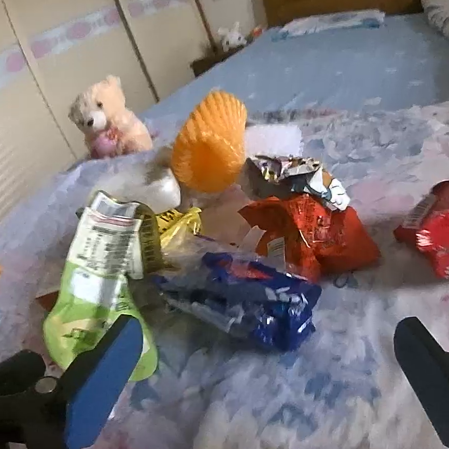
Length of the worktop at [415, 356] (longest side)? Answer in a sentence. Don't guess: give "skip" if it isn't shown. skip
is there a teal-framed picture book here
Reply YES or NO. NO
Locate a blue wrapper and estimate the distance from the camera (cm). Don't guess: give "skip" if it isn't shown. [244, 302], 16.5 cm
